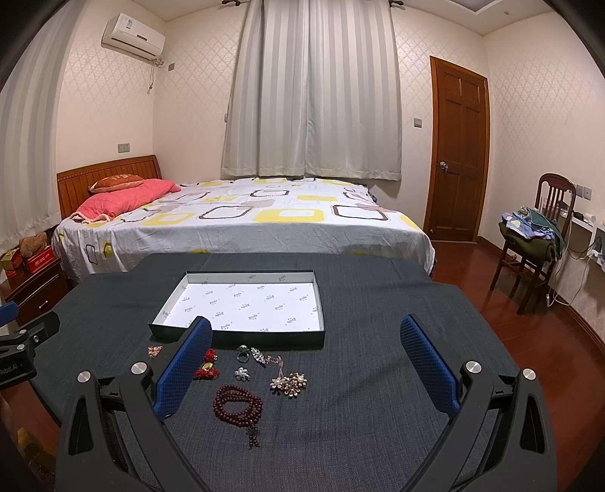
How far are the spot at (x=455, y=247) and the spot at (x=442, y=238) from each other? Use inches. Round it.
Looks like 7 in.
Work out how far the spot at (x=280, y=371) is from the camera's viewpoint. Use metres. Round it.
About 0.32 m from the camera.
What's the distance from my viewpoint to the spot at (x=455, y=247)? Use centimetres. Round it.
Its depth is about 214 cm.
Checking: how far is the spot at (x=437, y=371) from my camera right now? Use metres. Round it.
Roughly 0.07 m.
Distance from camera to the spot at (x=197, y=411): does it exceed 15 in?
No
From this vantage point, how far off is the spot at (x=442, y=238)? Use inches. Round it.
It's about 89 in away.
